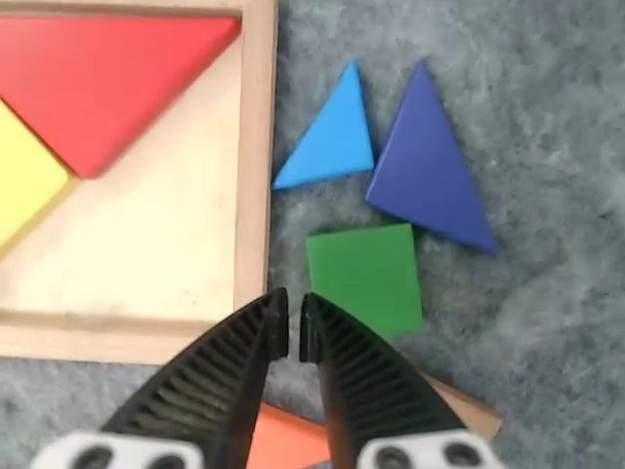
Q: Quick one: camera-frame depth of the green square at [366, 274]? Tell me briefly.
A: 0.142 m.
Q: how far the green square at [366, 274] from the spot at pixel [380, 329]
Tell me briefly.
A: Roughly 0.019 m in a straight line.
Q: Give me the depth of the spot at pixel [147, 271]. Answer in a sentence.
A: It's roughly 0.148 m from the lens.
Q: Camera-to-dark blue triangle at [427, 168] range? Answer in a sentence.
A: It's roughly 0.140 m from the lens.
